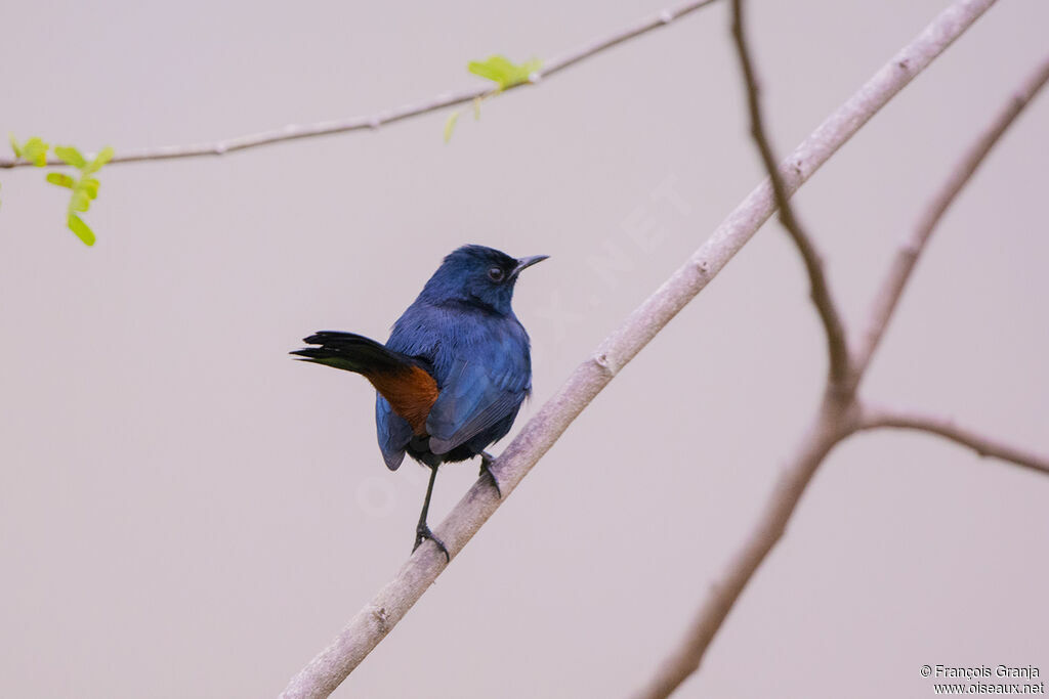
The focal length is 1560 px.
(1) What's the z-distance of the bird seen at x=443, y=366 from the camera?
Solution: About 594 mm
